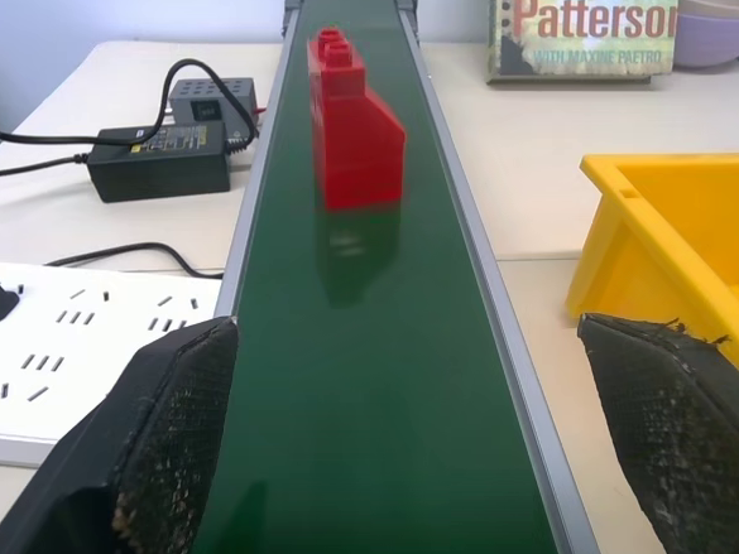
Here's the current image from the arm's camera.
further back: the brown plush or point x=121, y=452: can't see any brown plush
block pixel: x=351, y=121
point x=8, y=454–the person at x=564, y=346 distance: not in the image
camera-to-power strip at x=68, y=347 distance: 0.211 metres
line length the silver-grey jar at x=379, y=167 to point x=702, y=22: not in the image
